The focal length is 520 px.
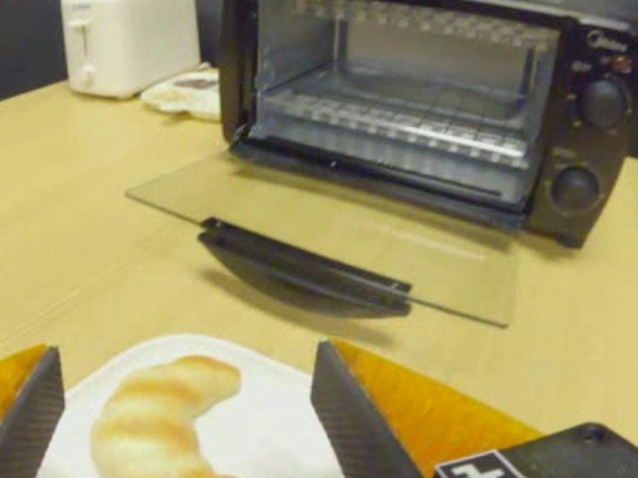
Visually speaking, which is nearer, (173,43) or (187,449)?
(187,449)

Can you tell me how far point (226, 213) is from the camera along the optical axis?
41.4cm

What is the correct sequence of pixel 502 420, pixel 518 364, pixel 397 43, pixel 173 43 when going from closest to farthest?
pixel 502 420, pixel 518 364, pixel 397 43, pixel 173 43

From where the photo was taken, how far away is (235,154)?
49.2 centimetres

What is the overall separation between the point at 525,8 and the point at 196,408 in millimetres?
355

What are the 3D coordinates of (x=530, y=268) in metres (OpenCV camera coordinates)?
(0.176, 0.033, 0.390)

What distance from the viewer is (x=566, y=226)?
396 millimetres

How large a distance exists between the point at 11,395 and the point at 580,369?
1.041 feet

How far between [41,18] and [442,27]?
0.86 meters

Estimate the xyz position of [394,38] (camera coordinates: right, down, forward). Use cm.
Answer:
(10.5, -27.1, 57.2)

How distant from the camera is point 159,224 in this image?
15.28 inches

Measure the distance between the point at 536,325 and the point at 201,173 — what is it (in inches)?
13.41

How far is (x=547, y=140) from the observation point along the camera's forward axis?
357 millimetres

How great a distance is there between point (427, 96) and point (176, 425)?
1.608 feet

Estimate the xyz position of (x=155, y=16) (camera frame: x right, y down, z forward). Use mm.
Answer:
(-223, -361, 626)

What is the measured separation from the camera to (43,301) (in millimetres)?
292

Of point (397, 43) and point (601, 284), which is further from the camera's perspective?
point (397, 43)

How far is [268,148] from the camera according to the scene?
0.48 metres

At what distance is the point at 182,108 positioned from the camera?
0.59 metres

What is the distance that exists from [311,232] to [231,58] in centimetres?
19.7

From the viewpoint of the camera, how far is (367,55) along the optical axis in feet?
1.95

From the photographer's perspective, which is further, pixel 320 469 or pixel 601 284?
pixel 601 284

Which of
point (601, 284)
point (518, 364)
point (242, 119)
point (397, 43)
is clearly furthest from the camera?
point (397, 43)
